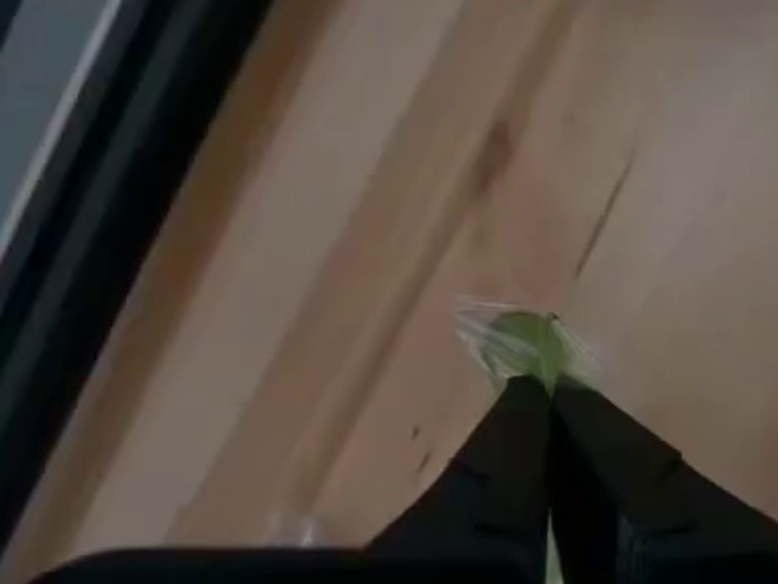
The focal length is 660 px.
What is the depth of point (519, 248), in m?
0.146
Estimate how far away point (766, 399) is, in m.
0.136
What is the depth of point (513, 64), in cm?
14.6
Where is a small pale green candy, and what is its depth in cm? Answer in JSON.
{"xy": [519, 344], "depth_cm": 14.6}
